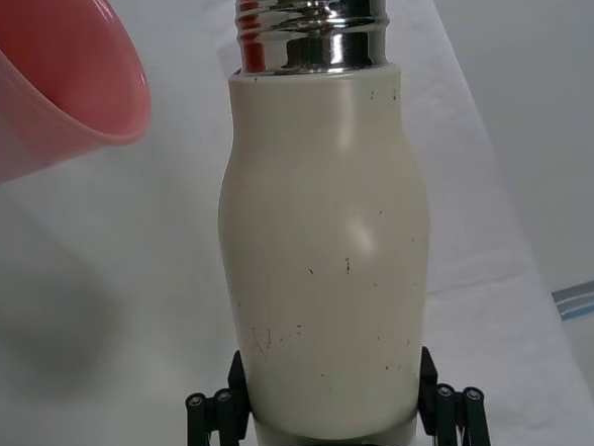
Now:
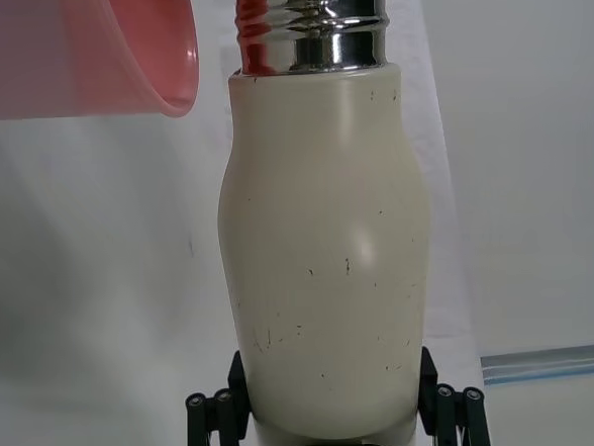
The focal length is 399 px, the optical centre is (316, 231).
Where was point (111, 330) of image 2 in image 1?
[160, 340]
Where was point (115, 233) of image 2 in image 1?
[144, 253]
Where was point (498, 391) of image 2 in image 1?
[577, 324]
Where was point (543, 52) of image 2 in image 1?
out of view
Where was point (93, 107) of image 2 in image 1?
[53, 157]
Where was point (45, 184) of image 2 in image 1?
[65, 226]
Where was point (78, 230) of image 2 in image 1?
[106, 259]
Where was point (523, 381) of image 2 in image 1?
out of view
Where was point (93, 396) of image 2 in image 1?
[155, 401]
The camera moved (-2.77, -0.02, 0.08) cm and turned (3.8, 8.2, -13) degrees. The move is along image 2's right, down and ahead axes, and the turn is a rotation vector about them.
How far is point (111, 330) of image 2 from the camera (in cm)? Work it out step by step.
Match in image 1: (160, 340)
Lens distortion: small
With the camera's turn undone = (160, 340) rotated by (-3.8, -8.2, 13) degrees = (60, 330)
Parallax in x = 60 - 111 = -51 px
Pixels from centre = 60 - 316 = -256 px
Depth = (focal length * move right - pixels from centre * move ahead) / parallax = (399 * (-2.77) - (-256) * 0.08) / (-51) = (-1105.23 - (-20.48)) / (-51) = -1084.75 / (-51) = 21.3 cm
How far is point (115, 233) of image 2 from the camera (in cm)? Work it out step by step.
Match in image 1: (144, 253)
Lens distortion: small
With the camera's turn undone = (144, 253) rotated by (-3.8, -8.2, 13) degrees = (67, 233)
Parallax in x = 67 - 115 = -48 px
Pixels from centre = 67 - 316 = -249 px
Depth = (focal length * move right - pixels from centre * move ahead) / parallax = (399 * (-2.77) - (-249) * 0.08) / (-48) = (-1105.23 - (-19.92)) / (-48) = -1085.31 / (-48) = 22.6 cm
